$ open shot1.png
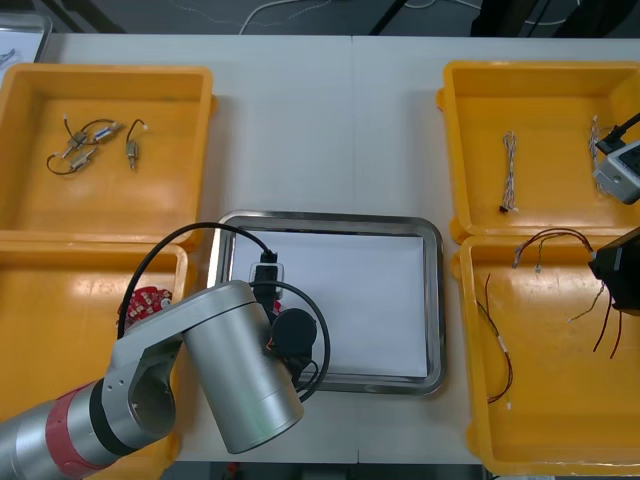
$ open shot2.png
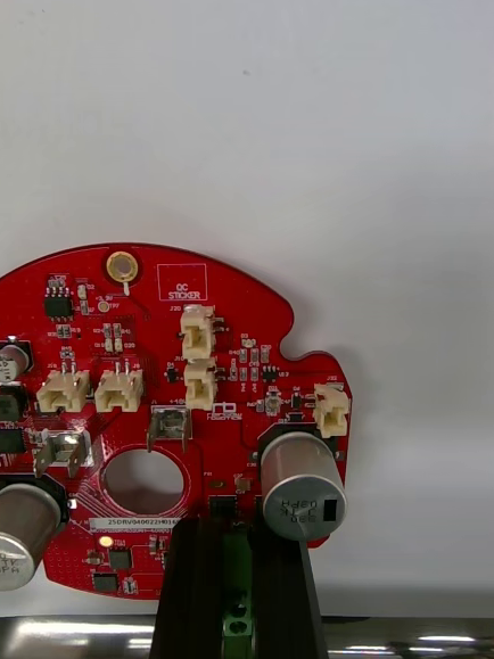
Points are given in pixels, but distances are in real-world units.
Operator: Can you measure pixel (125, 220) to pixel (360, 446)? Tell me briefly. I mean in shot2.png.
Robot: Best guess: 3.1in.
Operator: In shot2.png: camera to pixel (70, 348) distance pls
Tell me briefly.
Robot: Roughly 3.6in from the viewpoint.
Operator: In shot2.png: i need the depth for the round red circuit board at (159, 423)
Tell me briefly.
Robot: 3.9in, roughly.
